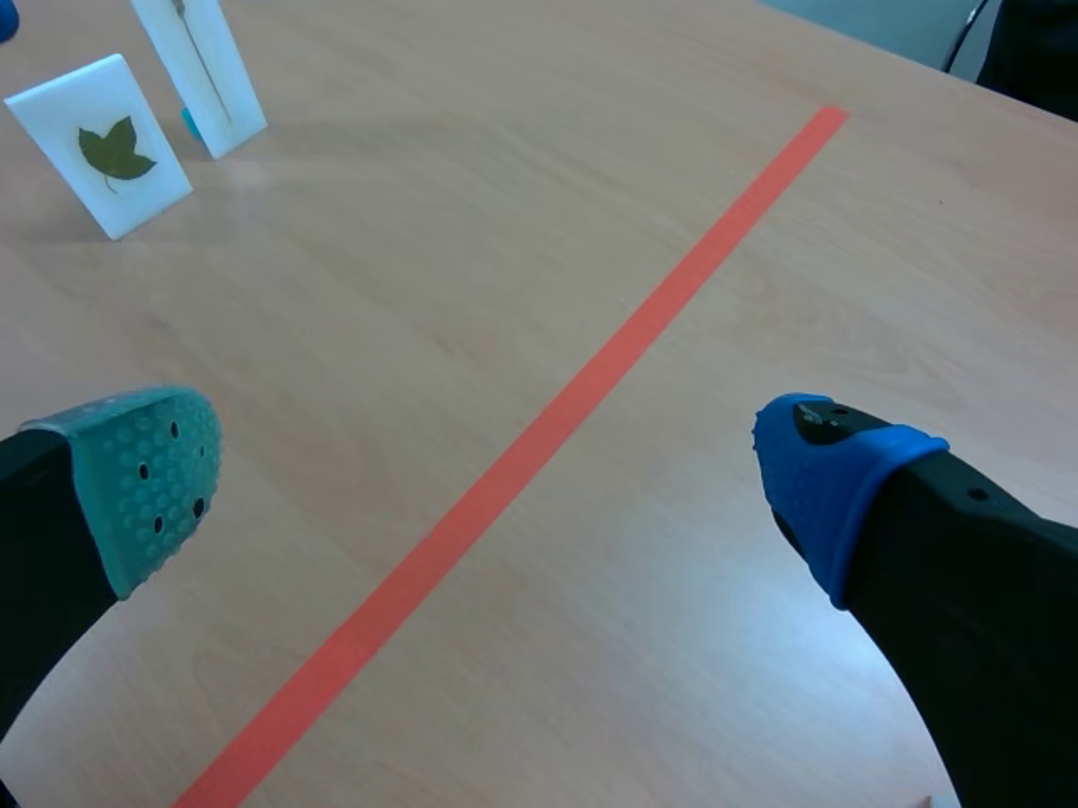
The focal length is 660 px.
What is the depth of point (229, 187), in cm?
43.2
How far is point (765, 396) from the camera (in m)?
0.353
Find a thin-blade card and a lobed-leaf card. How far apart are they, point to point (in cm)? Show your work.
Thin-blade card: at (202, 69), depth ≈ 40.0 cm
Lobed-leaf card: at (113, 150), depth ≈ 37.3 cm
Offset in the image plane ≈ 7.1 cm
Depth offset = 40.0 − 37.3 = 2.7 cm
Total distance = √(offset in the image plane² + depth offset²) = √(7.1² + 2.7²) = 7.6 cm
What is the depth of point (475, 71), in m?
0.496
